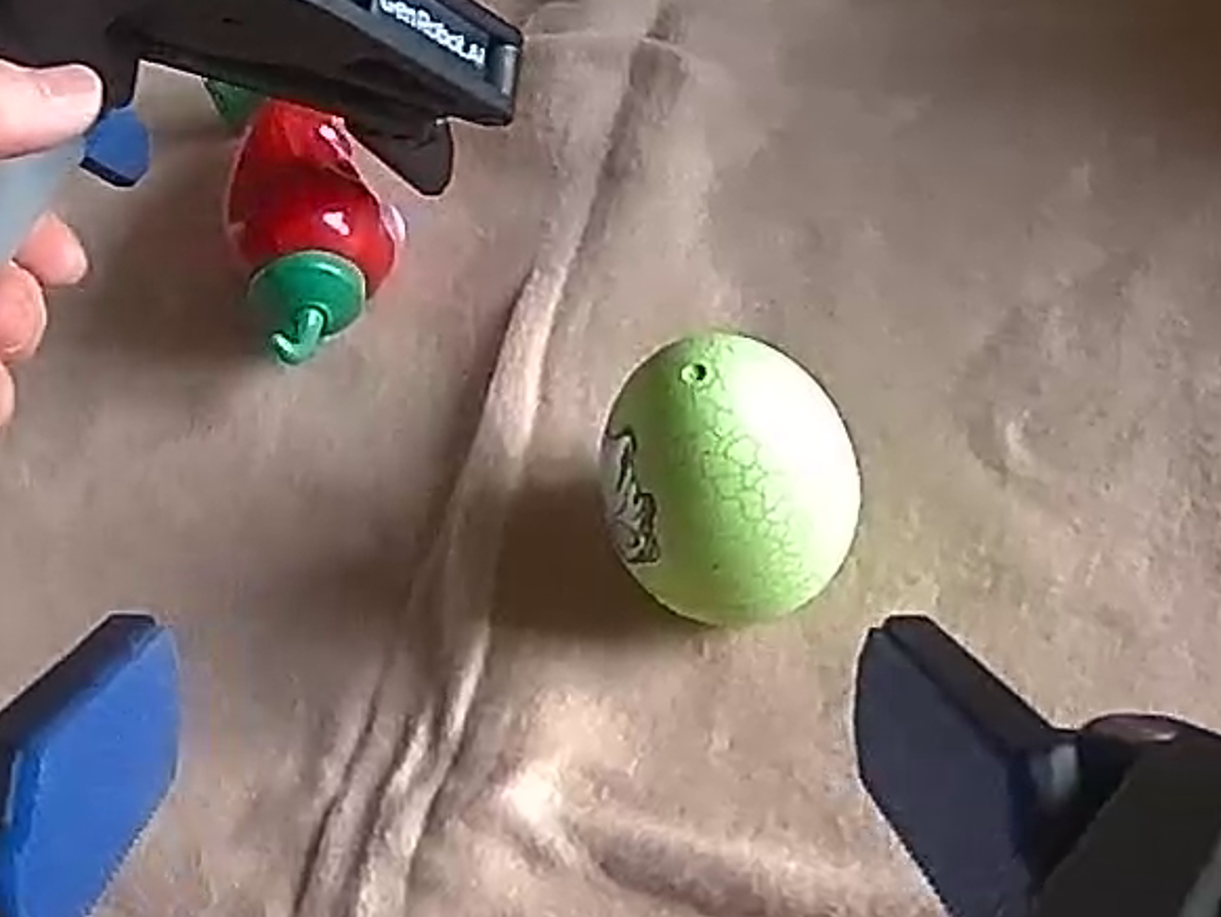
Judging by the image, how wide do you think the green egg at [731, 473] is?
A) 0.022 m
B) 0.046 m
B
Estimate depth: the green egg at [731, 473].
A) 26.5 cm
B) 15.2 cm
A
